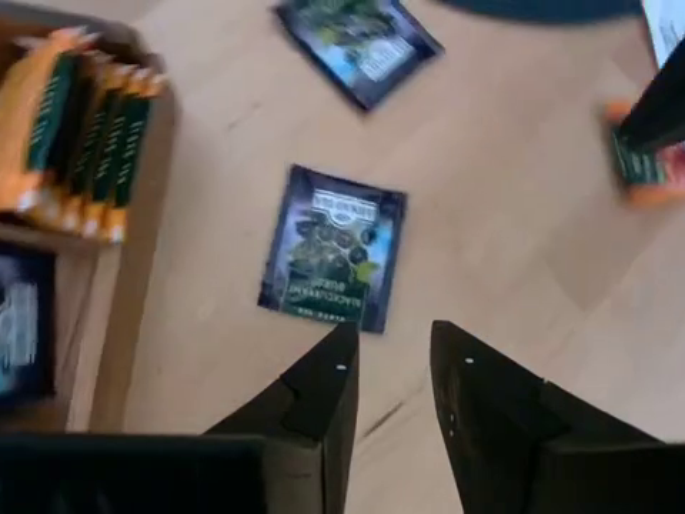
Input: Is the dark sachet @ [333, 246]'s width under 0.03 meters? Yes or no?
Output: No.
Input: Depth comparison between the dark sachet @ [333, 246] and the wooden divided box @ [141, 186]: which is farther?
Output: dark sachet
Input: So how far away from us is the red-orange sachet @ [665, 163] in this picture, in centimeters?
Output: 27.3
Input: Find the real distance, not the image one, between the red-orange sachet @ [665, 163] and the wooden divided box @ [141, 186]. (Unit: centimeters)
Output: 28.8
